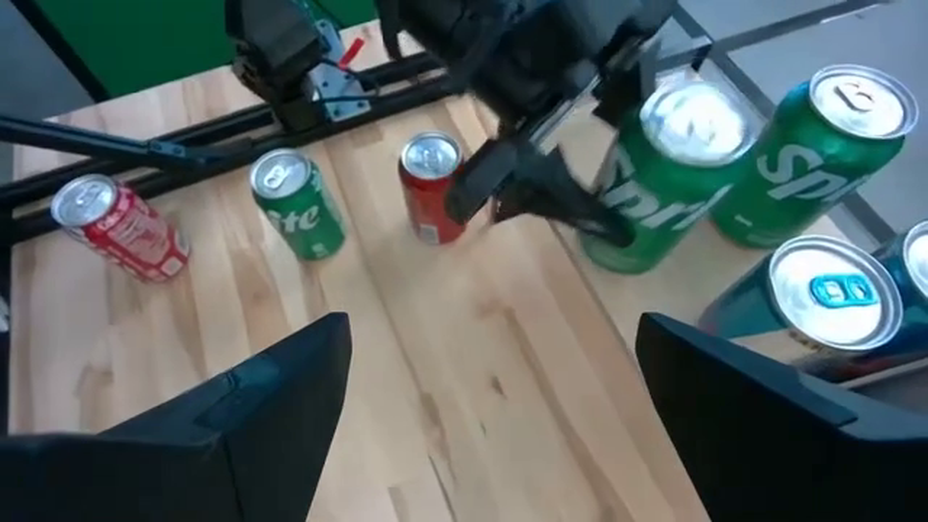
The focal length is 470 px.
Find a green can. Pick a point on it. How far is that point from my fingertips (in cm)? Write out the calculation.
Where the fingertips would meet: pixel (509, 339), depth: about 10.9 cm
Green can: pixel (846, 116), depth: about 24.8 cm
Ahead = object depth - fingertip depth = 24.8 - 10.9 = 13.9 cm
Right of the fingertips: about 19.3 cm
Down from the fingertips: about -9.4 cm
Total distance = sqrt(ahead^2 + right^2 + down^2) = sqrt(13.9^2 + 19.3^2 + (-9.4)^2) = 25.6 cm
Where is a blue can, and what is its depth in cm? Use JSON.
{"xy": [817, 299], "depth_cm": 19.4}
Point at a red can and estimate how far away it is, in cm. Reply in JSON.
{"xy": [429, 158], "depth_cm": 42.7}
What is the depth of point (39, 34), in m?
1.252
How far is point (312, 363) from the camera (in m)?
0.083
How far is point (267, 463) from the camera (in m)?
0.069
